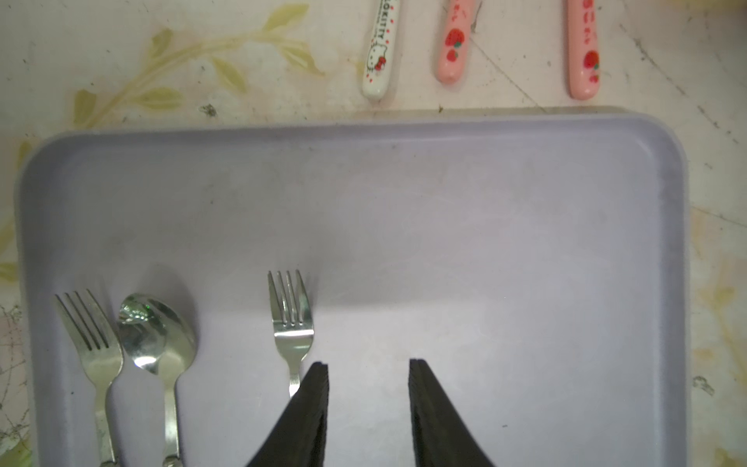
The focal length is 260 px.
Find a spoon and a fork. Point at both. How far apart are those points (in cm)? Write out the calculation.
Spoon: at (156, 336), depth ≈ 14.2 cm
Fork: at (291, 318), depth ≈ 15.8 cm
Gap in the image plane ≈ 6.9 cm
Depth gap = 15.8 - 14.2 = 1.6 cm
Distance = sqrt(gap in the image plane^2 + depth gap^2) = sqrt(6.9^2 + 1.6^2) = 7.1 cm
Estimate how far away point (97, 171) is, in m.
0.153
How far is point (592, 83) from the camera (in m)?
0.154
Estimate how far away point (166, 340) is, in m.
0.144
